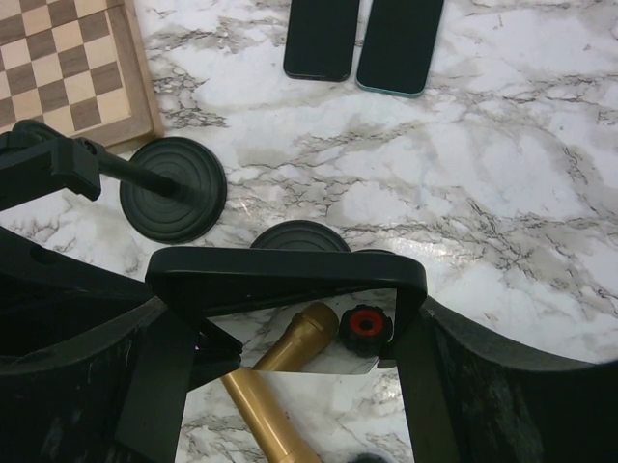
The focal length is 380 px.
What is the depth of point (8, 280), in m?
0.119
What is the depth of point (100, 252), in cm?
40.4
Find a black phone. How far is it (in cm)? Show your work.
Location: (323, 24)
Endpoints: (288, 34), (355, 42)
Size in pixels = sqrt((355 - 288)^2 + (42 - 34)^2) = 67 px
Actual size ≈ 7.1 cm
Depth = focal length * actual size / size in pixels = 380 * 7.1 / 67 = 40.3 cm
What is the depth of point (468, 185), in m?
0.370
